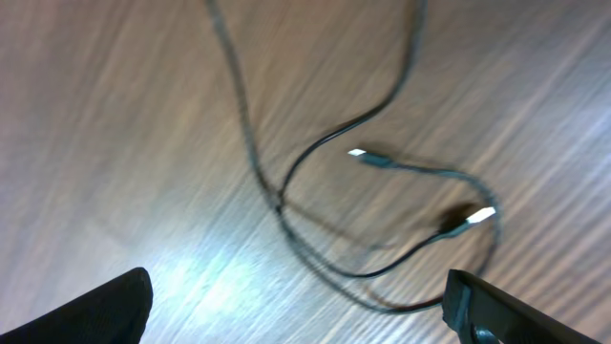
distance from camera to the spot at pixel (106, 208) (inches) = 10.3
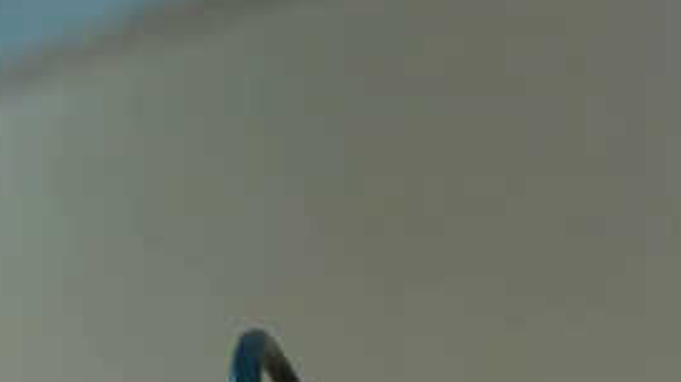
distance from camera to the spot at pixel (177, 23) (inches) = 21.2
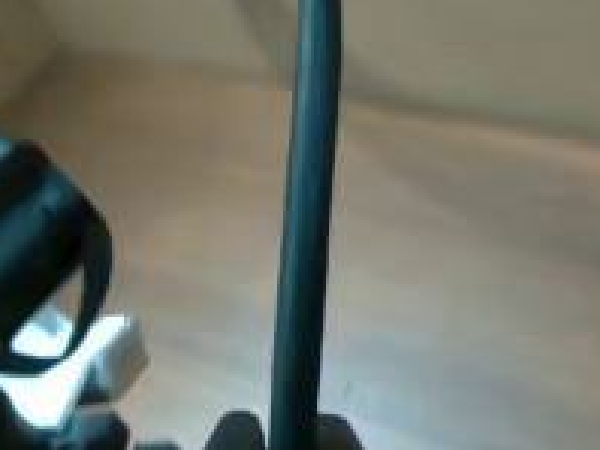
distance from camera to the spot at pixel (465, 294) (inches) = 24.4
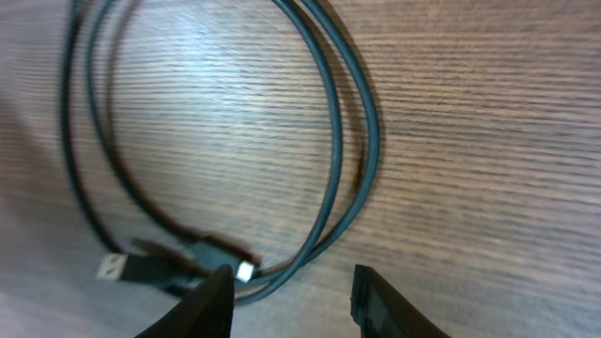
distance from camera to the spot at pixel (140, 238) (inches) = 6.4
